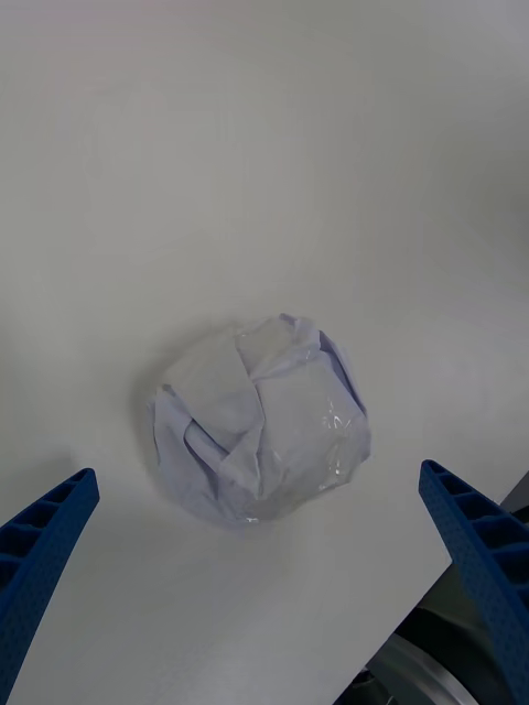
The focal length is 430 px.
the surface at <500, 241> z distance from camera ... 302 mm
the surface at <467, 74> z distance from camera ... 343 mm
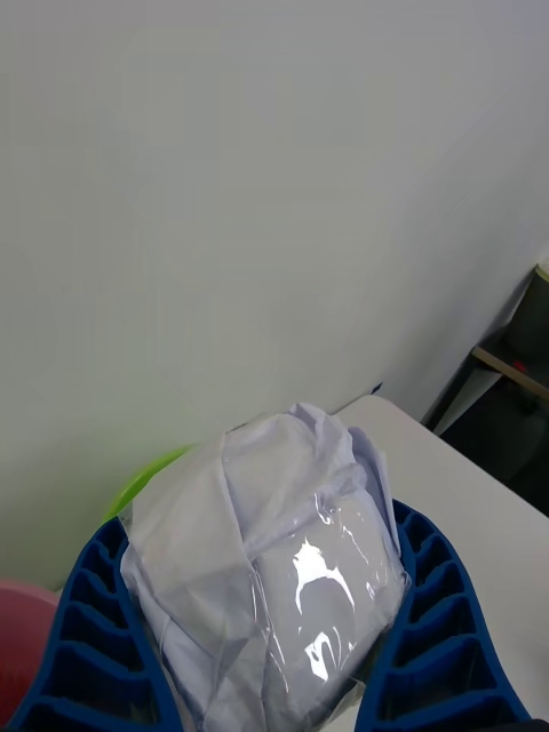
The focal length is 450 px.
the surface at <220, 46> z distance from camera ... 239 mm
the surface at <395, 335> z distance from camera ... 733 mm
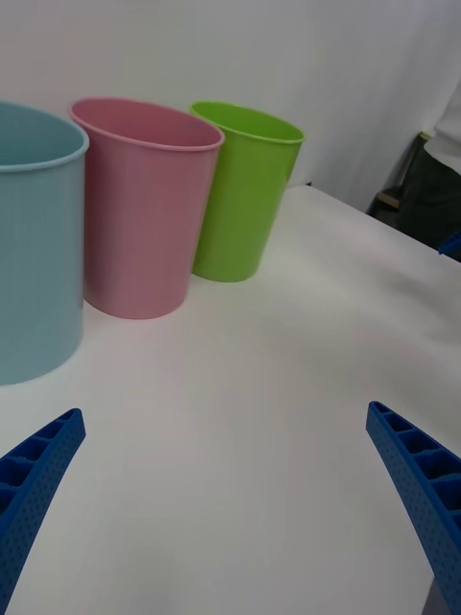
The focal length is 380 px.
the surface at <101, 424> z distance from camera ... 367 mm
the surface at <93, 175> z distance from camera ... 374 mm
